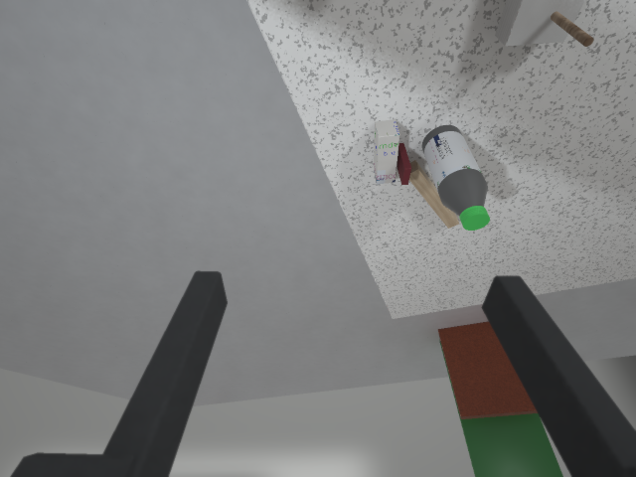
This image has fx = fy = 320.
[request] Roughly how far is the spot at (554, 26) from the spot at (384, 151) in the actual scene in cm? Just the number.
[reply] 21.1
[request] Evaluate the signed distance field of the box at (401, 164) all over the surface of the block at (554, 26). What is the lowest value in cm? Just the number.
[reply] 15.8
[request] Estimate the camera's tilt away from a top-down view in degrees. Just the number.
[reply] 52
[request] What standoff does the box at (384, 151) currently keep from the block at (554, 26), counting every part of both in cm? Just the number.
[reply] 13.8
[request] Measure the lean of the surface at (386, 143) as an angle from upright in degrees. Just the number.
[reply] 90
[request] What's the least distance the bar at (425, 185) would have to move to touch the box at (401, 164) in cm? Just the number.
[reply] 1.6
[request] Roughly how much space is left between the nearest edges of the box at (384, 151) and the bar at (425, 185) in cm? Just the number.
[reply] 1.9
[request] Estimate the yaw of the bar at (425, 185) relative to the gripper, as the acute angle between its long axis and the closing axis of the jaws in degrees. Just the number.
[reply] 51
